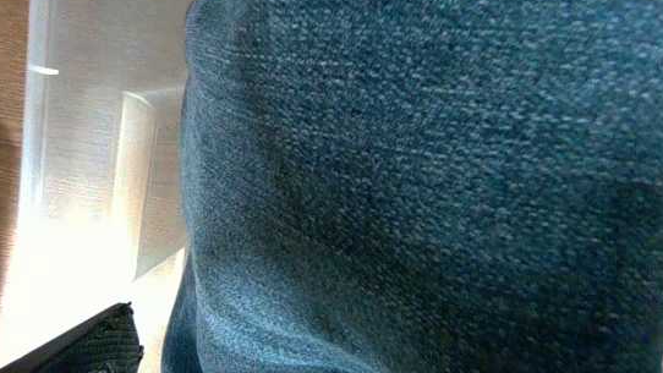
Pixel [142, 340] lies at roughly 29.5 cm from the camera.
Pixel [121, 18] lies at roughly 24.1 cm from the camera.
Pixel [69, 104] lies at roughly 25.3 cm from the camera.
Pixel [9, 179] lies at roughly 26.5 cm from the camera.
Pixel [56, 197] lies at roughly 26.8 cm from the camera.
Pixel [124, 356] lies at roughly 8.9 cm from the camera.
